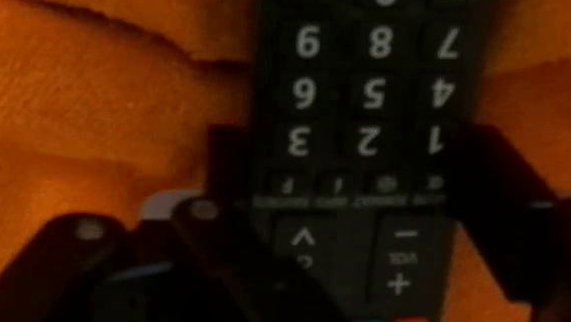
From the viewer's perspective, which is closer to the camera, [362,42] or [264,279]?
[264,279]

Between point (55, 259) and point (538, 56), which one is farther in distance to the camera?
point (538, 56)

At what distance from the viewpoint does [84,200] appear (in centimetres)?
18.0

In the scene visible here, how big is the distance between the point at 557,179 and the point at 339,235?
58mm

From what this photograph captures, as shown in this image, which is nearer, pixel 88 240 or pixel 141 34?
pixel 88 240

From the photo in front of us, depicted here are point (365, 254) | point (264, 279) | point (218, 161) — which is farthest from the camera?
point (365, 254)

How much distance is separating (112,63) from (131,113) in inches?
0.53

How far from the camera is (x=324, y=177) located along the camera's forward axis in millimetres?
157

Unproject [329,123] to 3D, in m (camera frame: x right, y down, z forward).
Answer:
(0.009, -0.008, 0.153)

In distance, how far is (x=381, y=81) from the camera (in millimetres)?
151

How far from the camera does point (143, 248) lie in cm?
12.1

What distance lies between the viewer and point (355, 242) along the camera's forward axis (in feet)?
0.54

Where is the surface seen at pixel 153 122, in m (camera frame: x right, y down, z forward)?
(-0.030, -0.009, 0.168)

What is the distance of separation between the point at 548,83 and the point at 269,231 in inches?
2.83

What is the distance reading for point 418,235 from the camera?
16.6 centimetres

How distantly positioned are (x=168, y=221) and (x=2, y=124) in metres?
0.06

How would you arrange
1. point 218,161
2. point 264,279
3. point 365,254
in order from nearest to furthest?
point 264,279, point 218,161, point 365,254

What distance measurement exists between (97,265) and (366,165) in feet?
0.22

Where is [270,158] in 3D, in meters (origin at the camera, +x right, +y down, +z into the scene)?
(-0.003, -0.001, 0.154)

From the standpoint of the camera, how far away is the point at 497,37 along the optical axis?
165 millimetres

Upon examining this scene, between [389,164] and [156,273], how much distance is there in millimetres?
62

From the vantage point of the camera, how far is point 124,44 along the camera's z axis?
157 mm

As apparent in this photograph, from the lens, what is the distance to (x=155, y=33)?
0.520ft
